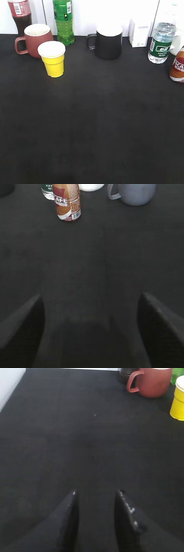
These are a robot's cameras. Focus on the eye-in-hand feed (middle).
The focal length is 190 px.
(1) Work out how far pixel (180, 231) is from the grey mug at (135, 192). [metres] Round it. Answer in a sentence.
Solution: As the crow flies, pixel (180, 231) to the grey mug at (135, 192) is 0.12 m.
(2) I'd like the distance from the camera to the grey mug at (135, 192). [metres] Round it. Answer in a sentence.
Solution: As far as I can tell, the grey mug at (135, 192) is 0.37 m from the camera.
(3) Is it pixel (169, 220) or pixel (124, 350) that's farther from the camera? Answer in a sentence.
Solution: Measured from the camera, the farther of pixel (169, 220) and pixel (124, 350) is pixel (169, 220).
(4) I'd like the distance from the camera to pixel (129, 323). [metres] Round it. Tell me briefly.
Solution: Pixel (129, 323) lies at roughly 0.24 m from the camera.
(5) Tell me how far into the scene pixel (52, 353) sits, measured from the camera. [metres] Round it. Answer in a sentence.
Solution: As far as I can tell, pixel (52, 353) is 0.23 m from the camera.
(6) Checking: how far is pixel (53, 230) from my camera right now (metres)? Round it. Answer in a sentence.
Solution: From where the picture was taken, pixel (53, 230) is about 0.36 m away.
